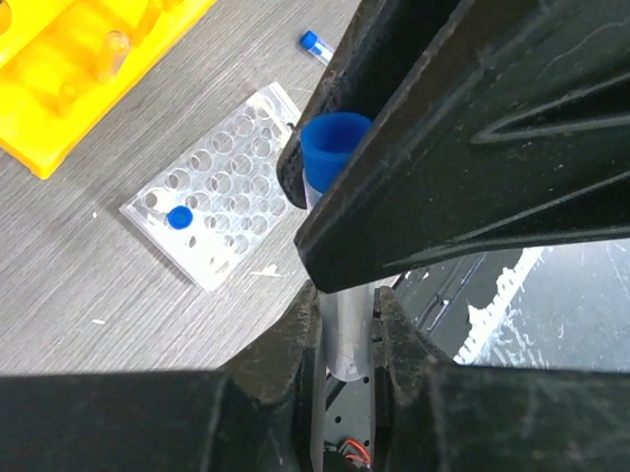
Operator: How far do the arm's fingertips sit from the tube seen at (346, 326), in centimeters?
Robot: 3.8 centimeters
